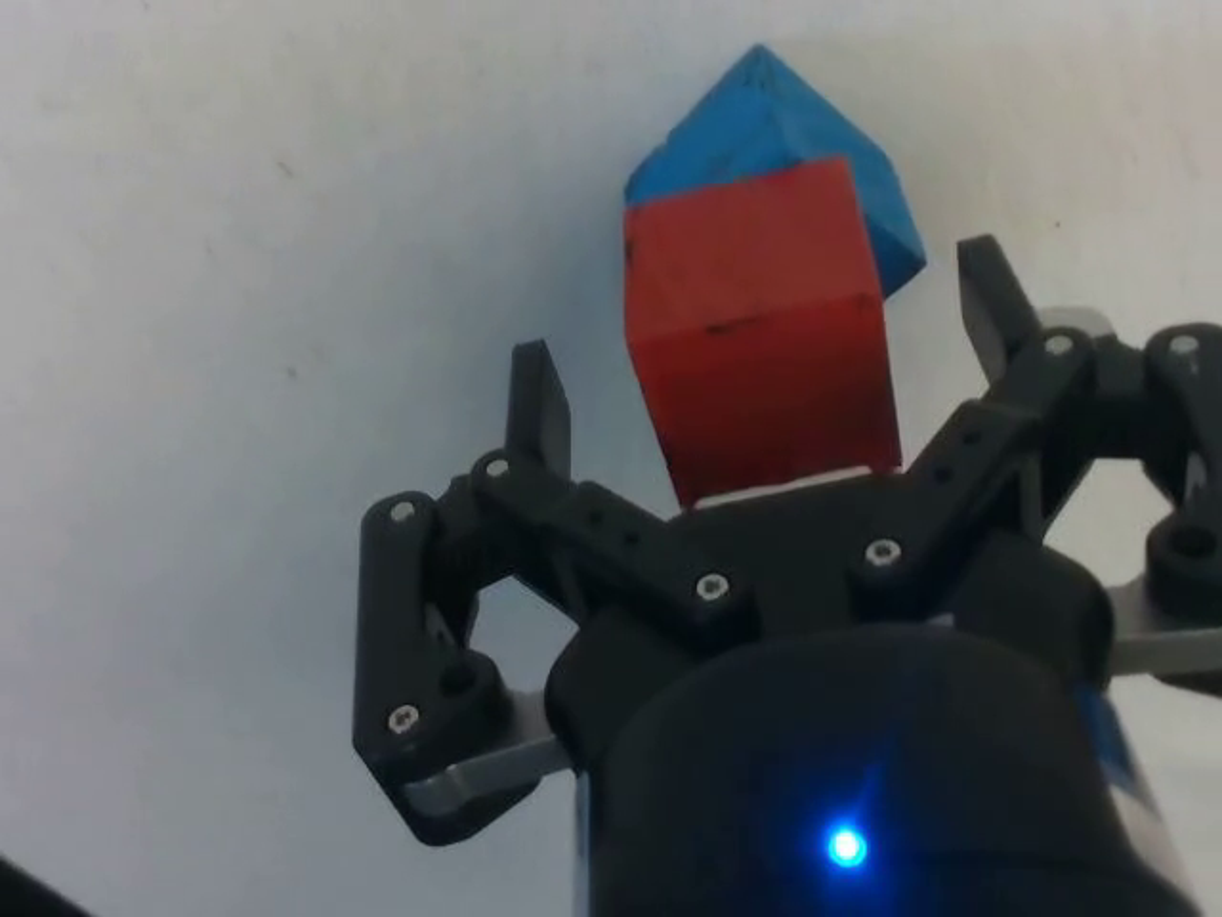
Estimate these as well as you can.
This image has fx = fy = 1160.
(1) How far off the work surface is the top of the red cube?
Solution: 3.9 in
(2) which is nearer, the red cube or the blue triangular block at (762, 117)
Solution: The red cube
